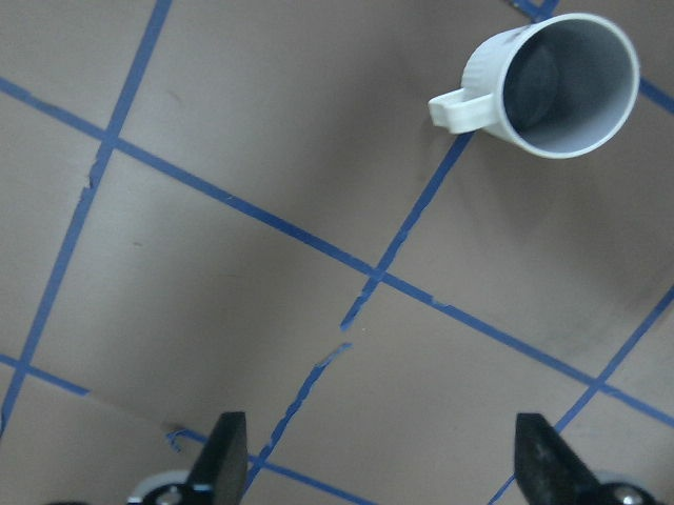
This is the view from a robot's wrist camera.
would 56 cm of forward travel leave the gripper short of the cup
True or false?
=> false
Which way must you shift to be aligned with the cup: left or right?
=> right
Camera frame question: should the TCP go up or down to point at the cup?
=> up
